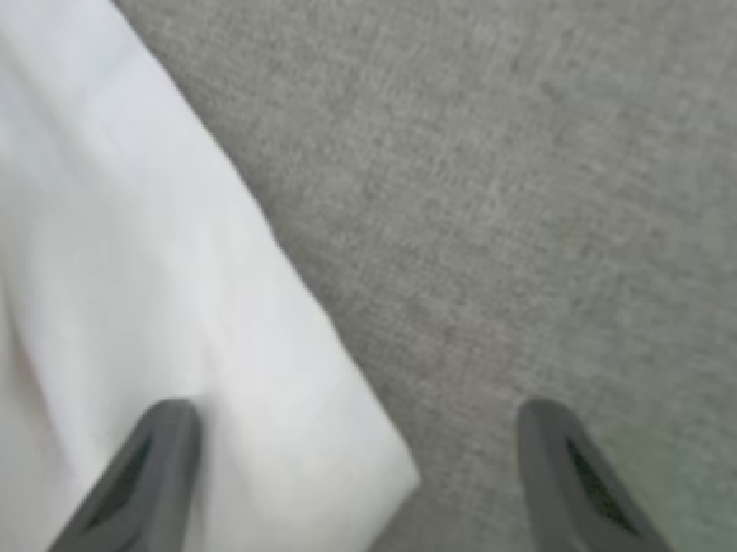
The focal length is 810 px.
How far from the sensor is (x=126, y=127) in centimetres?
11.7

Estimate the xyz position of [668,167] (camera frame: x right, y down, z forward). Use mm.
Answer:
(43, -15, 119)

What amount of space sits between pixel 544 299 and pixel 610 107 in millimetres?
30

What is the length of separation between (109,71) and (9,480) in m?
0.060

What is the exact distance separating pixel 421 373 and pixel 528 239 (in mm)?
24

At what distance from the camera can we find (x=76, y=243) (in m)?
0.109

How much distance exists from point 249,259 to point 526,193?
4.1 centimetres

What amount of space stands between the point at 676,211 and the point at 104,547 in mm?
89

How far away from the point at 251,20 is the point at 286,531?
0.247 ft

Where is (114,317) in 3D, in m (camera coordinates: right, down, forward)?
(-0.034, 0.005, 0.106)

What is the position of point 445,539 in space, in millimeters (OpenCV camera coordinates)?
(11, 36, 106)

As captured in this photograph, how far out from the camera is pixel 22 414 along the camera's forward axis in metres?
0.103

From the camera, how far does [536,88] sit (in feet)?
0.400

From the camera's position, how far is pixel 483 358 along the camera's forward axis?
11.2cm

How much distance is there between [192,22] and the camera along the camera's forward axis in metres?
0.125

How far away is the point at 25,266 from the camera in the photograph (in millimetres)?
107

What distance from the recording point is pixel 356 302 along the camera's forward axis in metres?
0.114

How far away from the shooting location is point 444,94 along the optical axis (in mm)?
122
